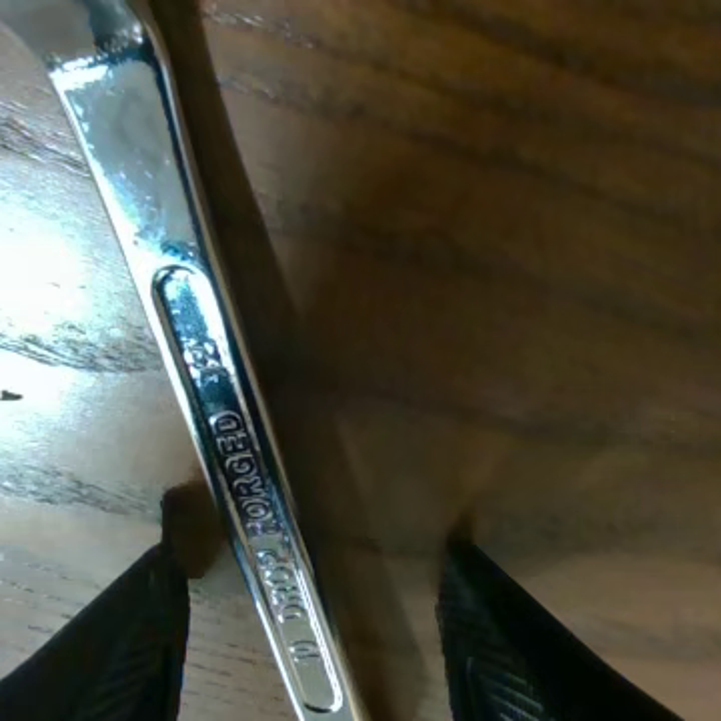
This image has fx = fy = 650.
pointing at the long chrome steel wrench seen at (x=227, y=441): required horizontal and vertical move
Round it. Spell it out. left: one centimetre; up: three centimetres
